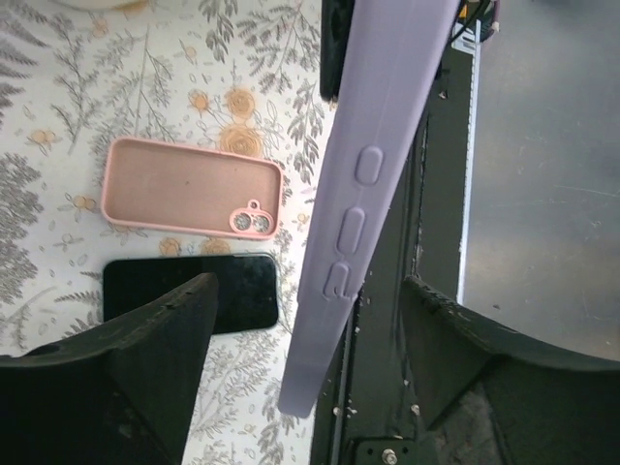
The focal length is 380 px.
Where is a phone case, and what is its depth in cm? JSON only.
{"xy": [160, 184], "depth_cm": 32.9}
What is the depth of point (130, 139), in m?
0.318
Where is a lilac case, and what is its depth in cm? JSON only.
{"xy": [397, 36], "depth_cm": 4.6}
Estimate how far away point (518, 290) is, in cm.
45.6
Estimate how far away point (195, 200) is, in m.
0.338
